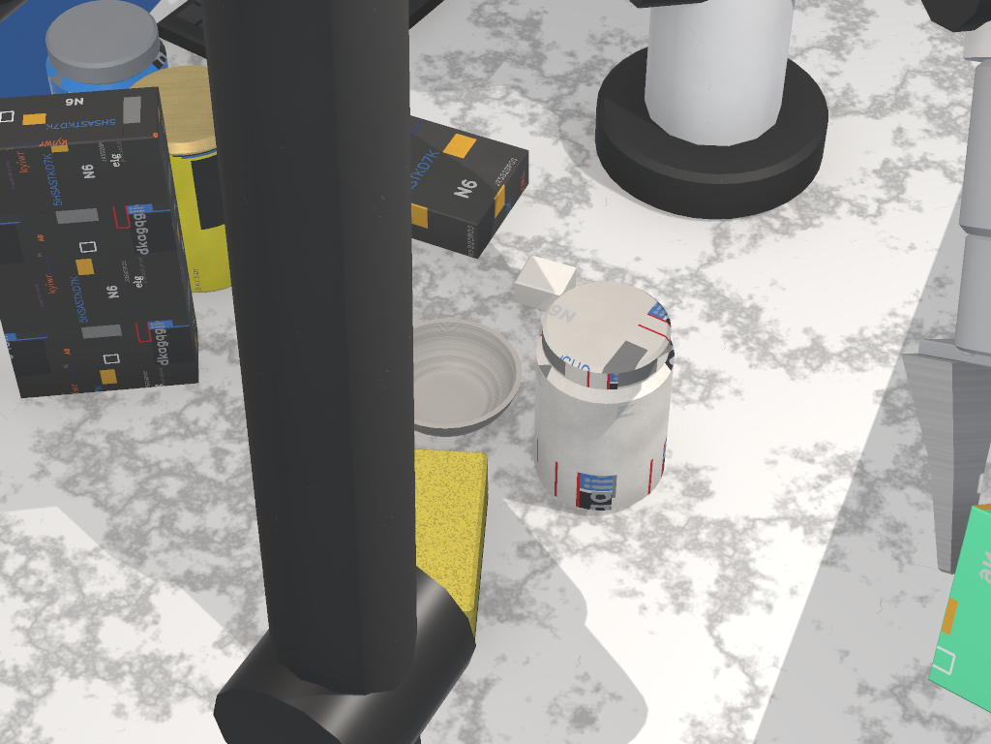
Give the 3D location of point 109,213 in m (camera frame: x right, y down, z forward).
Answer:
(-0.190, -0.078, 0.965)

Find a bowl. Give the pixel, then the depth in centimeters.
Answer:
[461,376], 105.8 centimeters

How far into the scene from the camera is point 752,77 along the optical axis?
1110 mm

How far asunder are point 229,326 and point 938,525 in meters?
0.470

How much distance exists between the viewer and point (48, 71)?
111.4 centimetres

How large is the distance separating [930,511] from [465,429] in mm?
241

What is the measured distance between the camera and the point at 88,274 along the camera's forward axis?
993 millimetres

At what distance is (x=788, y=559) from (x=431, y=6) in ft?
1.610

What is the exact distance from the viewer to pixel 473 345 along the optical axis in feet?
3.472

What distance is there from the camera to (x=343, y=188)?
49.8cm

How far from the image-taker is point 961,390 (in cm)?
74.2

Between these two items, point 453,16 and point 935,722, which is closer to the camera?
point 935,722

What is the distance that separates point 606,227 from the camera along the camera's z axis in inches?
45.11

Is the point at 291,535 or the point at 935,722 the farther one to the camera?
the point at 935,722

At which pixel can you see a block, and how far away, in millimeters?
(543, 282), 1090 millimeters

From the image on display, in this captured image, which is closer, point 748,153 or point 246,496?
point 246,496

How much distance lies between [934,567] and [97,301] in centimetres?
44.6

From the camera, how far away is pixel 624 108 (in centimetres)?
116.6

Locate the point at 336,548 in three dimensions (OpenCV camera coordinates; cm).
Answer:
(-4.9, 5.5, 60.7)
